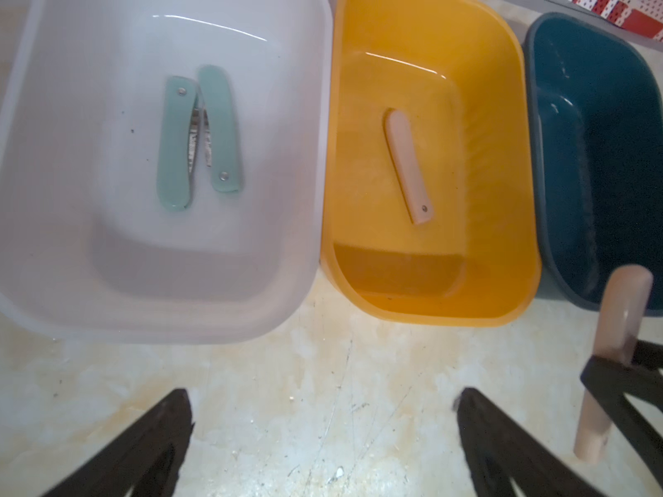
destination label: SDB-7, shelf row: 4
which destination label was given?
the destination label is SDB-7.
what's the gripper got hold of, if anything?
a slim peach-pink object, at the right
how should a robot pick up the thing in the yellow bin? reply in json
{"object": "slim peach-pink item", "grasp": "pinch across its narrow width near the middle", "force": "gentle", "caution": "it may have a blade, so keep it closed and avoid the edges"}
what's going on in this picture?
a white, a yellow and a dark blue bin sit side by side on a worn, pale surface, with small folding-style tools in two of them and dark gripper parts in view.
Quick one: depth of the white box @ (50, 194), in m?
0.146 metres
Estimate how far from the lens the spot at (127, 275) is. Measure in m.
0.187 metres
The white box @ (50, 194) from the spot at (61, 477), distance, in m?
0.160 metres
